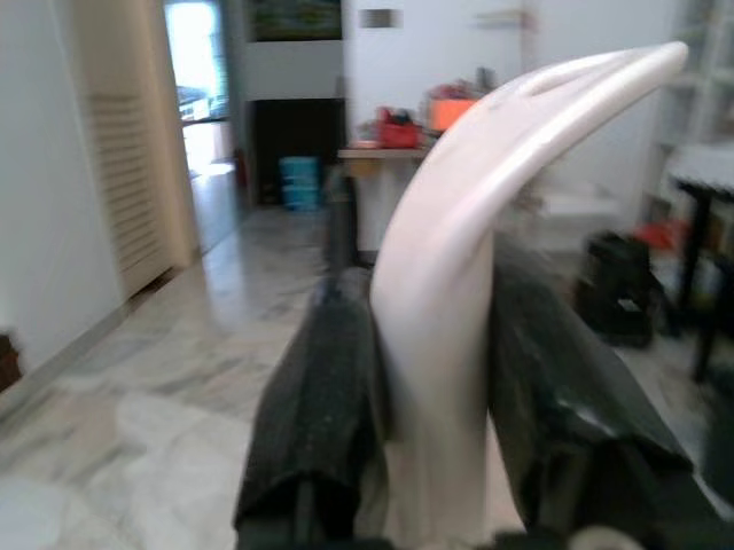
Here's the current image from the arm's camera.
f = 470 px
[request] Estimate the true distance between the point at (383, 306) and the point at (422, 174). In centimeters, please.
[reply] 2.3 centimeters
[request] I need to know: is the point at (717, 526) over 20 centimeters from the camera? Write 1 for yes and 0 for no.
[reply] 0
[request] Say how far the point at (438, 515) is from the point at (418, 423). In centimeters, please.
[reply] 2.2 centimeters
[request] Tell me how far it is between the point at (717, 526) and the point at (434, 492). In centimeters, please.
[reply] 4.1 centimeters
